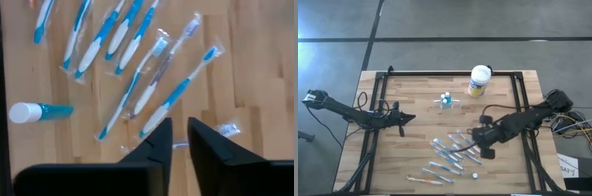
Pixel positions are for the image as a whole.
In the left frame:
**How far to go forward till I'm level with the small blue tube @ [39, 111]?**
9.0 centimeters

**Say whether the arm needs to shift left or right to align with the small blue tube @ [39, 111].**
Left

